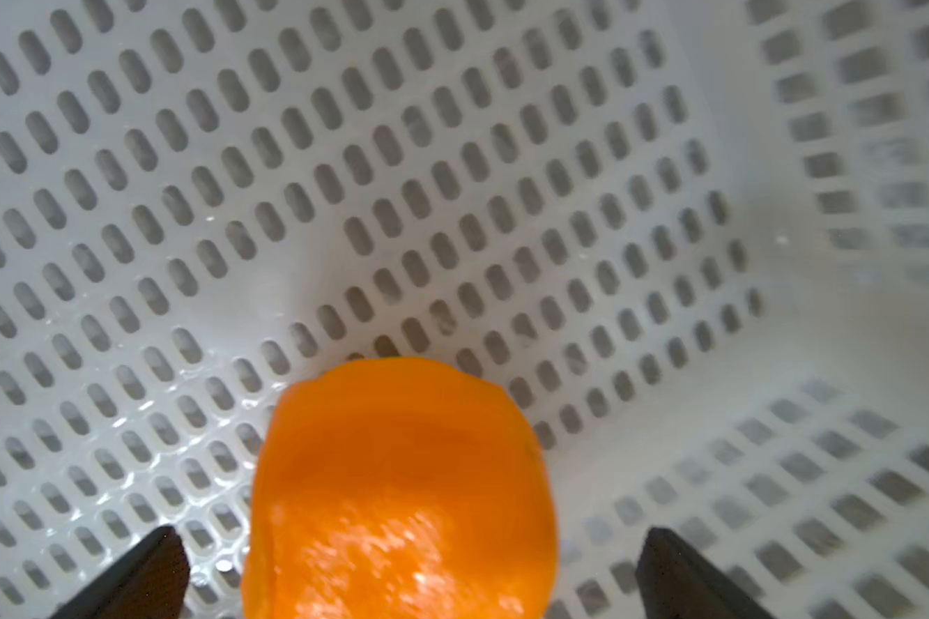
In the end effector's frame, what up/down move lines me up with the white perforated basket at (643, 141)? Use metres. 0.063 m up
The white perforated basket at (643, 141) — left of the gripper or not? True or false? false
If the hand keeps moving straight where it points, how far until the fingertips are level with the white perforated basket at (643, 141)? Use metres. about 0.075 m
